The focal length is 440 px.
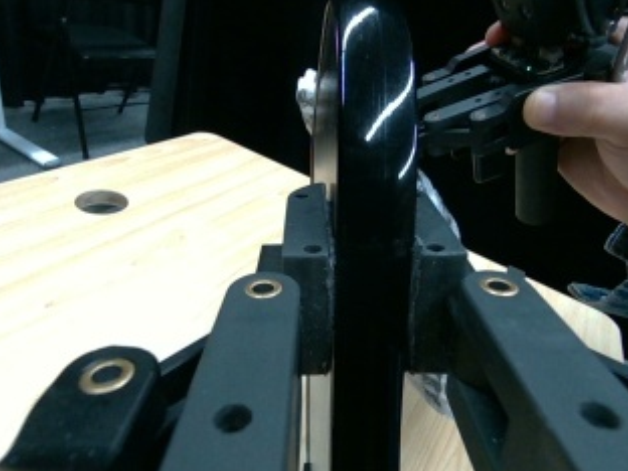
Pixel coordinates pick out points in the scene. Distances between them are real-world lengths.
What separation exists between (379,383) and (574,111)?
0.543 feet

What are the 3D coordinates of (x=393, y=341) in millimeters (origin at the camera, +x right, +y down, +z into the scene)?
(16, 21, 85)

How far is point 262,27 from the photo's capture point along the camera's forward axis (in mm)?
1301

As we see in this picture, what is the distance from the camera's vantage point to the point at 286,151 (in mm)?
1428

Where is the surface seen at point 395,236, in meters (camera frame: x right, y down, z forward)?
(0.015, 0.000, 0.082)

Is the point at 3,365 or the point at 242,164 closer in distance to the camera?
the point at 3,365

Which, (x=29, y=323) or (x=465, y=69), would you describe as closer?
(x=465, y=69)

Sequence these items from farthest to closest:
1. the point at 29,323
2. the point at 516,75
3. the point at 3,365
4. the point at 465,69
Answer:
the point at 29,323 → the point at 3,365 → the point at 465,69 → the point at 516,75

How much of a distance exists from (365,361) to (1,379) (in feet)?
0.91

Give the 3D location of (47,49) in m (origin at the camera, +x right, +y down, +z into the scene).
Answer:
(-1.200, -0.839, 1.980)

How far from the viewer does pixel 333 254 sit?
8.4cm

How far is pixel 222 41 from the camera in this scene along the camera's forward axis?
1375 millimetres

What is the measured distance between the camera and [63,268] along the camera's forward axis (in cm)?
35.7

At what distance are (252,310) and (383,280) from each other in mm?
27

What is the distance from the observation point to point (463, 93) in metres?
0.23

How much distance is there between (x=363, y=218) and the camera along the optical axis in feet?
0.27

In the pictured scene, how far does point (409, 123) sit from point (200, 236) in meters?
0.38

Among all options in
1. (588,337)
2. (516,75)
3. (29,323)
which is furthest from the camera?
(588,337)

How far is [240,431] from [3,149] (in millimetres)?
2056

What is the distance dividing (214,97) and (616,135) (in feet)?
4.65

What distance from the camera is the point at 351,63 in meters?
0.08

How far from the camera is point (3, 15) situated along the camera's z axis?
1.81 meters

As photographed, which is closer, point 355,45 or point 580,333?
point 355,45
